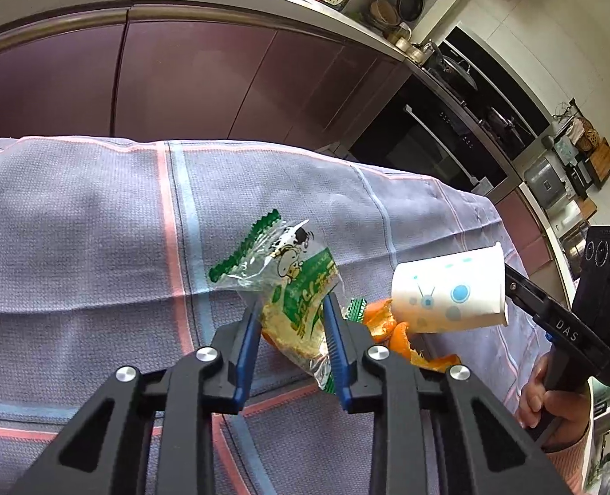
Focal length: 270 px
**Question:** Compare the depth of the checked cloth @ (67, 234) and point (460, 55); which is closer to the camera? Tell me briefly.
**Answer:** That's the checked cloth @ (67, 234).

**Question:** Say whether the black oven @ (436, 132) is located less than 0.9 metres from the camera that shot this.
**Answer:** No.

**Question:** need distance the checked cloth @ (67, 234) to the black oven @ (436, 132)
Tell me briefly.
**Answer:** Just about 1.548 metres.

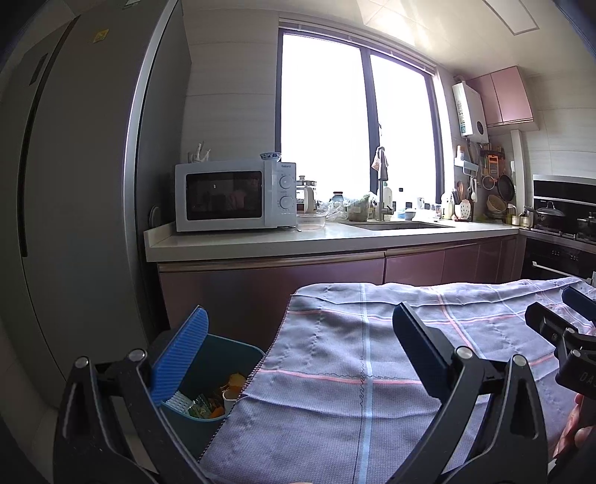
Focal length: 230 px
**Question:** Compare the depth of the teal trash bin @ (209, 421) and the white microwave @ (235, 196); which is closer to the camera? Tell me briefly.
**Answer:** That's the teal trash bin.

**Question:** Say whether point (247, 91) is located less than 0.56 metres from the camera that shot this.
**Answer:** No.

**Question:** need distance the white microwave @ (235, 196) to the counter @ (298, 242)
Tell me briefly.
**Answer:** Just about 0.298 metres.

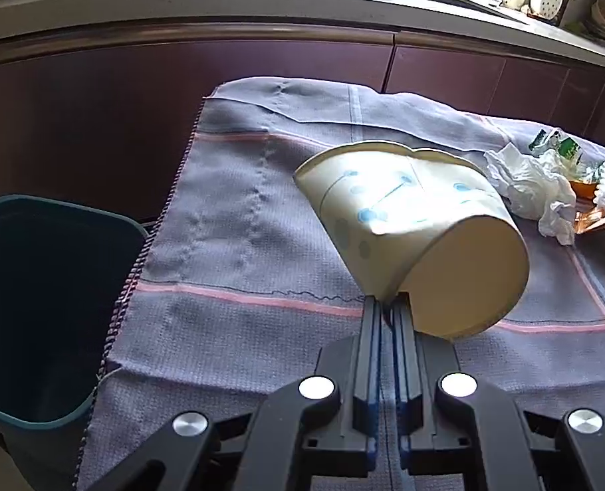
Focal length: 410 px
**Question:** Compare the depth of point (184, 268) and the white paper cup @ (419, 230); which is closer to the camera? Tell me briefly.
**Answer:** That's the white paper cup @ (419, 230).

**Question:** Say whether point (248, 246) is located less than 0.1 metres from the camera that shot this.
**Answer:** No.

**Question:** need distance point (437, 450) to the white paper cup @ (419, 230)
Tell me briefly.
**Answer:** Just about 0.066 metres.

